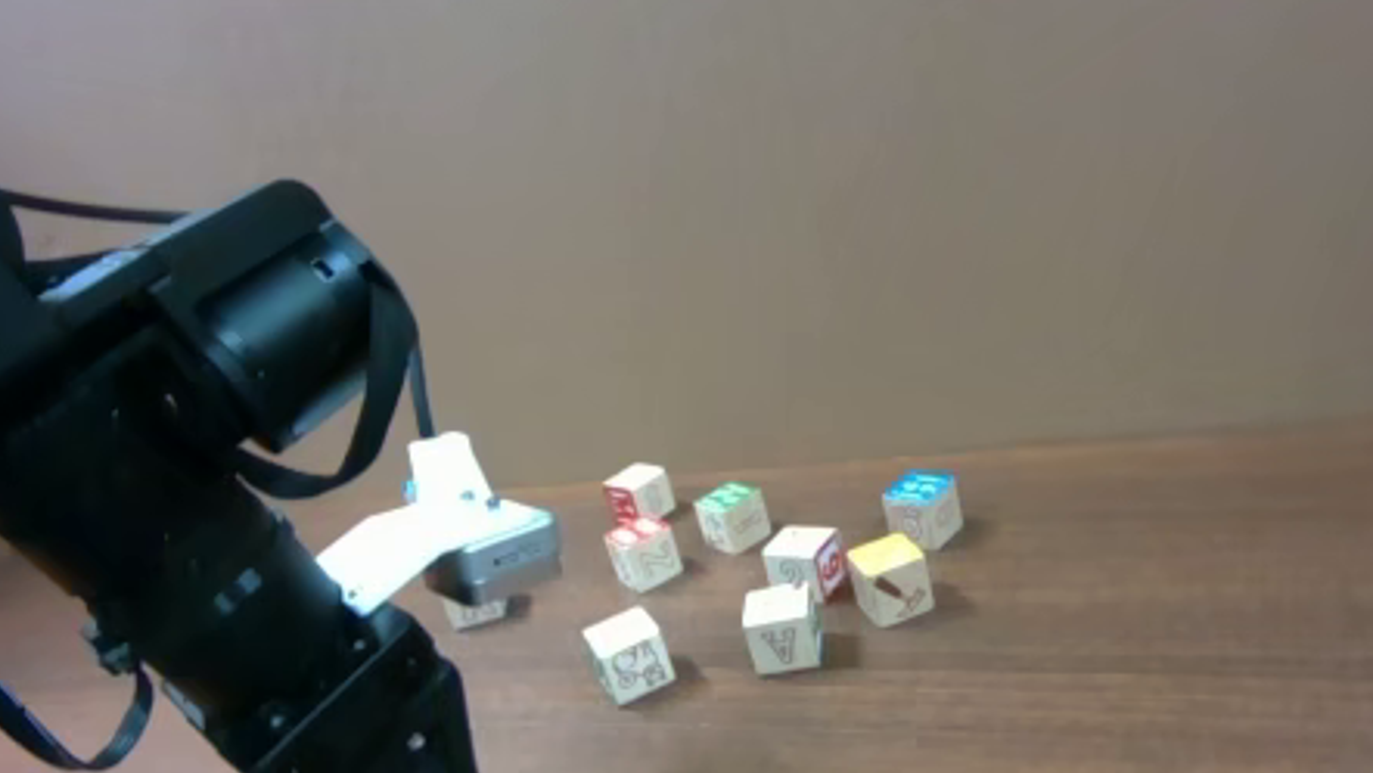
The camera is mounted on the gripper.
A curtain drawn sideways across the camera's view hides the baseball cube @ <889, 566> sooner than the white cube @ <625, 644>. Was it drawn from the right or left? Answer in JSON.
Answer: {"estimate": "right"}
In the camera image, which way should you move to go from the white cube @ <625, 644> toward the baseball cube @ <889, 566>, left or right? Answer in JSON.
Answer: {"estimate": "right"}
